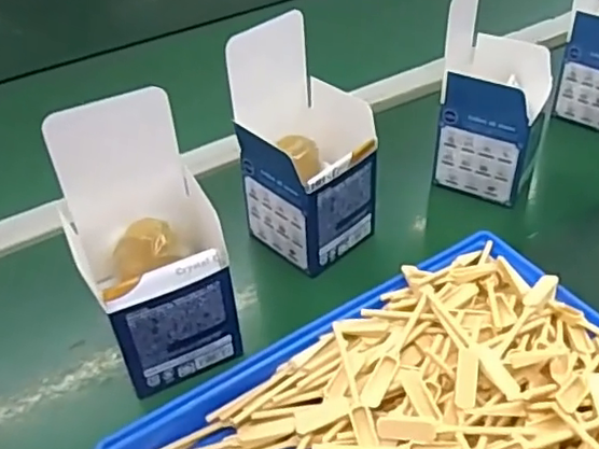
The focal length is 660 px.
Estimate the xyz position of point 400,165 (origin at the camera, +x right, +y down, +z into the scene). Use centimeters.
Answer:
(14.0, -8.2, 90.2)

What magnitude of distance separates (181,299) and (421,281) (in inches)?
6.52

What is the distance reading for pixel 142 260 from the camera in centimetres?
45.7

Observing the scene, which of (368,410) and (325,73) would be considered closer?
(368,410)

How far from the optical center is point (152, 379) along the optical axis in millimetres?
466

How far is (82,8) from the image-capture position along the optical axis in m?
1.09

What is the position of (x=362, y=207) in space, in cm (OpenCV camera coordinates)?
(5.4, -1.5, 55.3)

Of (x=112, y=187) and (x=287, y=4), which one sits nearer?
(x=112, y=187)

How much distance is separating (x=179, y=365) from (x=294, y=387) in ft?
0.29

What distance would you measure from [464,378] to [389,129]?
0.53 meters

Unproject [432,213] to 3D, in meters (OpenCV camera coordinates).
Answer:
(0.131, -0.011, 0.643)

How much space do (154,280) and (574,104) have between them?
50.9 centimetres

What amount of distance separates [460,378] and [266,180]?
0.22m

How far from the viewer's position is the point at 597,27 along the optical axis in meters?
0.65

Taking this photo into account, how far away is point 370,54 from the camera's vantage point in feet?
4.01

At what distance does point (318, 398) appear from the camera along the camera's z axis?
0.43 m

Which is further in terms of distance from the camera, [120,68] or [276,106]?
[120,68]

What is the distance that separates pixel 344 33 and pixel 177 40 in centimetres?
33.1

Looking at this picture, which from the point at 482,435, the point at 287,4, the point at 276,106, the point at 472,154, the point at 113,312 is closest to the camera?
the point at 482,435

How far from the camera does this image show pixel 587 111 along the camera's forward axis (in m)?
0.70

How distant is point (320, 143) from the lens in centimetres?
59.1

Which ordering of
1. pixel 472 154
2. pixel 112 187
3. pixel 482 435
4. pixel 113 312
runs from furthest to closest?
pixel 472 154
pixel 112 187
pixel 113 312
pixel 482 435

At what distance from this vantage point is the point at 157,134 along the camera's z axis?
454 mm
